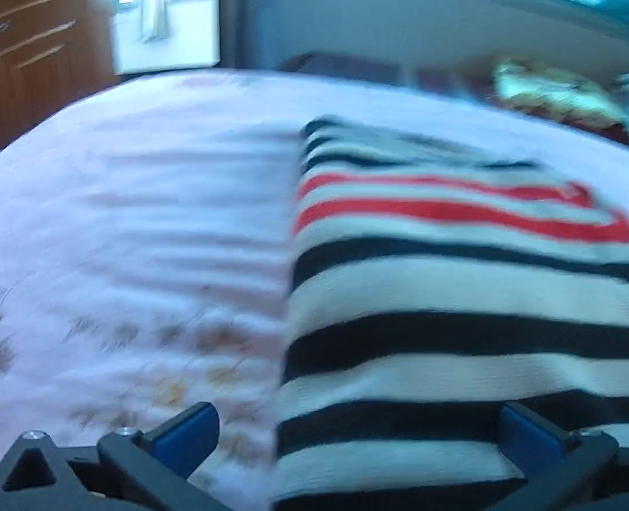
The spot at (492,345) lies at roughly 14 cm from the camera.
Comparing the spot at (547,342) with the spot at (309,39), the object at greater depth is the spot at (309,39).
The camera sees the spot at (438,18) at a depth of 159 cm.
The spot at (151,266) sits 23 cm from the camera.
